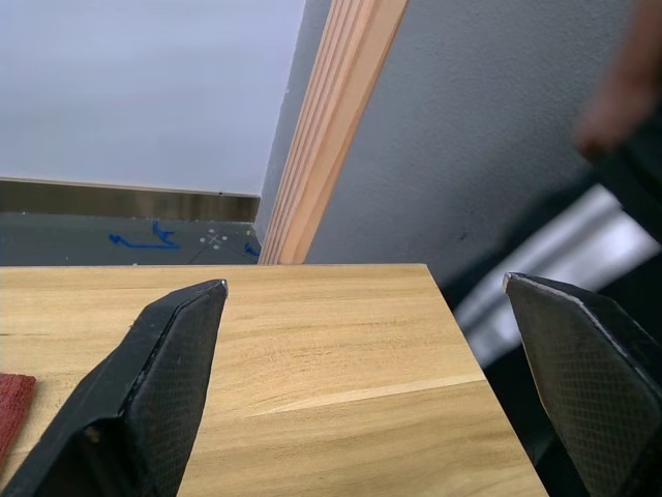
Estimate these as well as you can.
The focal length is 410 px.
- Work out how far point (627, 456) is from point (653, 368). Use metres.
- 0.015 metres
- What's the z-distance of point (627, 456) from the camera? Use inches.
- 2.5 inches
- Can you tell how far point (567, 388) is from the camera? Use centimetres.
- 7.9 centimetres
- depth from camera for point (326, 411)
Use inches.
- 9.7 inches
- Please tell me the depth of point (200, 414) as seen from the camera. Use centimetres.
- 8.3 centimetres
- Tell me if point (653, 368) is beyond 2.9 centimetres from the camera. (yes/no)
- yes
